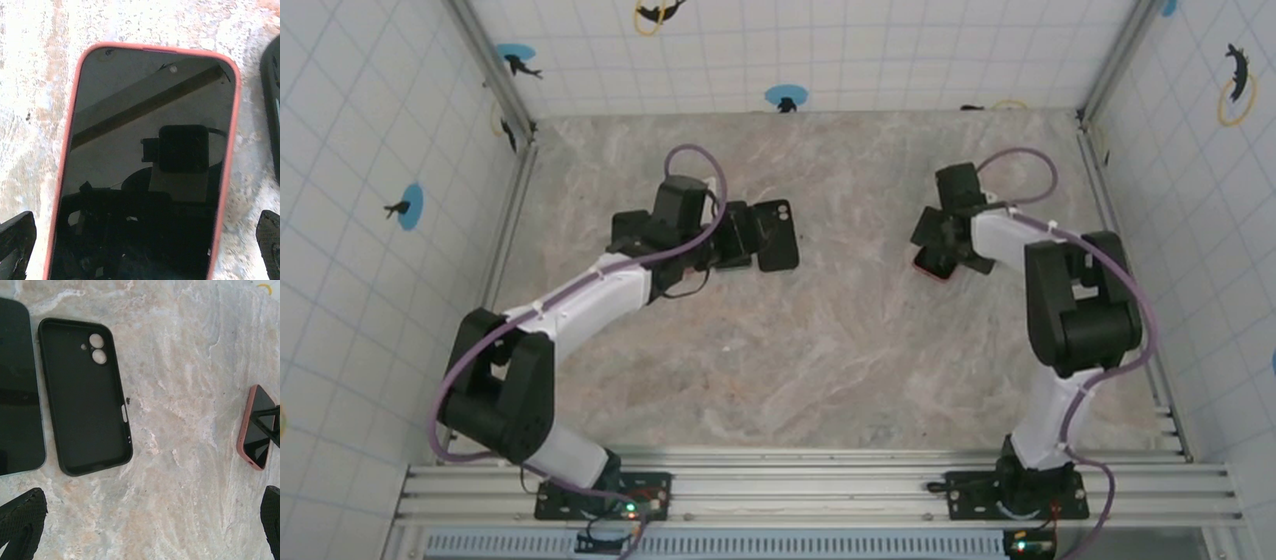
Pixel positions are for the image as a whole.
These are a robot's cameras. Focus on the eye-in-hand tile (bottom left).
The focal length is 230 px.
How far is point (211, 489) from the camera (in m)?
0.312
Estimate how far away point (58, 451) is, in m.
0.201
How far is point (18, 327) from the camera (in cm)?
19.3
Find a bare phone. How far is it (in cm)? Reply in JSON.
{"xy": [250, 435], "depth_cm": 37.7}
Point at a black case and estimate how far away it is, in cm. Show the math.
Location: (84, 396)
Edge pixels: (75, 321), (100, 470)
Apparent size = √((100 − 75)² + (470 − 321)²) = 151 px
Physical size ≈ 15.1 cm
Distance from the camera = focal length × physical size ÷ apparent size = 230 × 15.1 ÷ 151 = 23.0 cm
